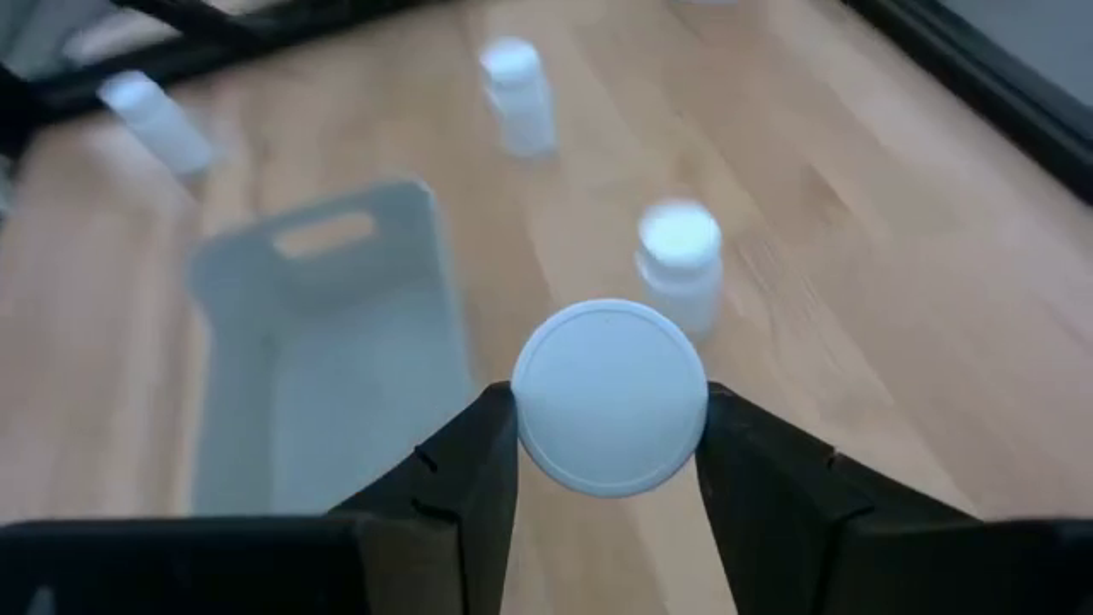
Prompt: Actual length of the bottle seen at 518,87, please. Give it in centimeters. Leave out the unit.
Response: 7.9

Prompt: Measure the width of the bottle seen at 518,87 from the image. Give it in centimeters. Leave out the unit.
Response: 3.9

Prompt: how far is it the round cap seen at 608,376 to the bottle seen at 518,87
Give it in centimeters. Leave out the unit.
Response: 30.0

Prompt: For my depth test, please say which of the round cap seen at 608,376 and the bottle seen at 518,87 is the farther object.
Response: bottle

